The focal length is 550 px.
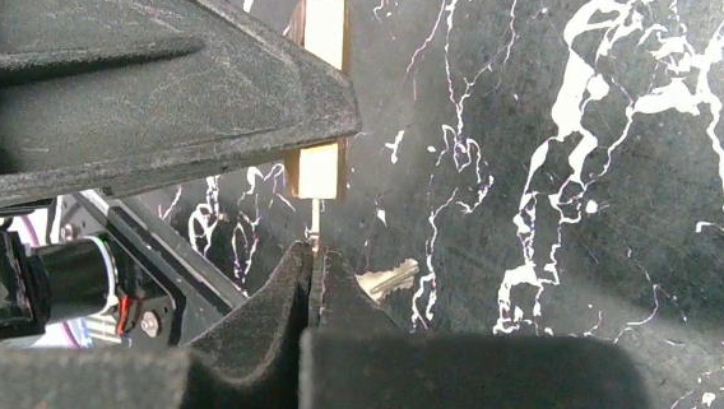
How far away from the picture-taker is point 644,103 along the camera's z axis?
0.626 ft

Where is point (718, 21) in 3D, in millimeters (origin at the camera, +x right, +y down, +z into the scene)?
(112, -58, 174)

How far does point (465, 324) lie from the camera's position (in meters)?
0.246

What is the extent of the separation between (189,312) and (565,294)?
0.906 feet

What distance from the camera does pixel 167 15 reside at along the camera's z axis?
10.7cm

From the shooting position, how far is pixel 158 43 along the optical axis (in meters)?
0.104

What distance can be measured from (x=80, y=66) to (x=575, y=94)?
0.168m

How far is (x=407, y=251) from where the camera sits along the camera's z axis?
26.2 cm

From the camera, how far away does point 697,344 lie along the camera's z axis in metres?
0.189

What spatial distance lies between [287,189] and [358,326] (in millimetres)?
228

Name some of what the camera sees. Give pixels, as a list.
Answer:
- key (315, 235)

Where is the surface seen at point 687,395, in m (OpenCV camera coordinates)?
(0.111, 0.065, 0.193)

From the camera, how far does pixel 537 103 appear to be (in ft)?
0.702

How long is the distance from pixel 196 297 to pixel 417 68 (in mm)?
236

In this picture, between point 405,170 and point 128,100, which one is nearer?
point 128,100

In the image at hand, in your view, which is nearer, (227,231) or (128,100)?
(128,100)

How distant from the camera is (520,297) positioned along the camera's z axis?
0.228 m
